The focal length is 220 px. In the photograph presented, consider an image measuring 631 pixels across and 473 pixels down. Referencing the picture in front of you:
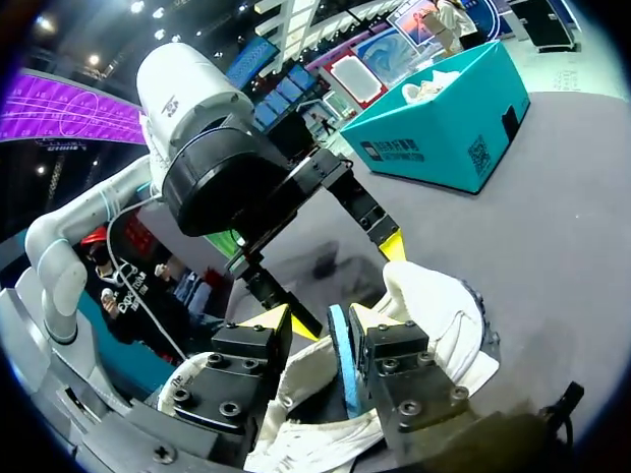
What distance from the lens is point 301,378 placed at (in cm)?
14.4

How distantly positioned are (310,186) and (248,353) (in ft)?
0.36

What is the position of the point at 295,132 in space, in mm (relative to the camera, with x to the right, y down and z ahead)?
(-613, -3120, 5963)

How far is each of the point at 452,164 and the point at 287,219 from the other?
8.88 inches

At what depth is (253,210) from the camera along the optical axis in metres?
0.15

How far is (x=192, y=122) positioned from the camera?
13.6 cm

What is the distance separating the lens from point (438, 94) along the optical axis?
17.1 centimetres

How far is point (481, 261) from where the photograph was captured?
173 millimetres

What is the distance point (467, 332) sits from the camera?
0.292 feet

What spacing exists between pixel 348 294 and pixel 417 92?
1.659ft

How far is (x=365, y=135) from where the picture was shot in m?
0.40

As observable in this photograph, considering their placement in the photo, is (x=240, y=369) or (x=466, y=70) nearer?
(x=240, y=369)

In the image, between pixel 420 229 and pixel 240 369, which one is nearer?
pixel 240 369

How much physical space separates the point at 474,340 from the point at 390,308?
2.49 inches

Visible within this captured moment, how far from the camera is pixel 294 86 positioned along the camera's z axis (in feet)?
20.47

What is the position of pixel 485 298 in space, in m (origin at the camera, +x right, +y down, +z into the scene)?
(0.156, 0.059, 0.147)

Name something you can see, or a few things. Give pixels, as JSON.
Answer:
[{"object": "insole", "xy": [342, 361]}]

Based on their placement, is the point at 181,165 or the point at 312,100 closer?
the point at 181,165
